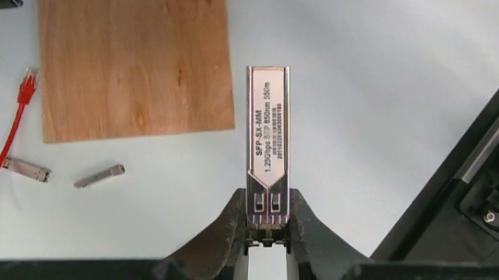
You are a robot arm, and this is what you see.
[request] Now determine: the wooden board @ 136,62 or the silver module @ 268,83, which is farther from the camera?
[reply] The wooden board.
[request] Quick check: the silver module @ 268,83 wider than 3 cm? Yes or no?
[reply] No.
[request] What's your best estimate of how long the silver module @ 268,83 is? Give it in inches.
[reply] About 2 in.
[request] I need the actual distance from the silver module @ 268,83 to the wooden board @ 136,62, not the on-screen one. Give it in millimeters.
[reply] About 347 mm.
